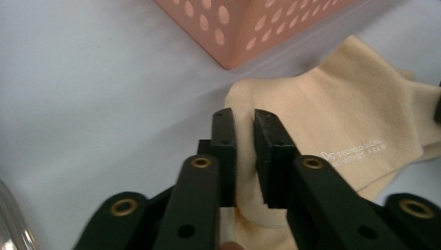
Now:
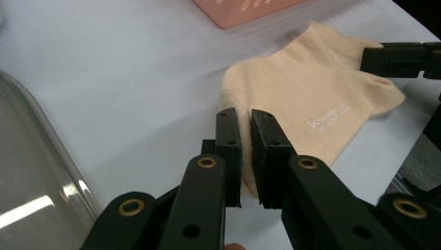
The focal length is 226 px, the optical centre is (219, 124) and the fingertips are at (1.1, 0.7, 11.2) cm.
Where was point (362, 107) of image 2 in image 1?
[405, 149]
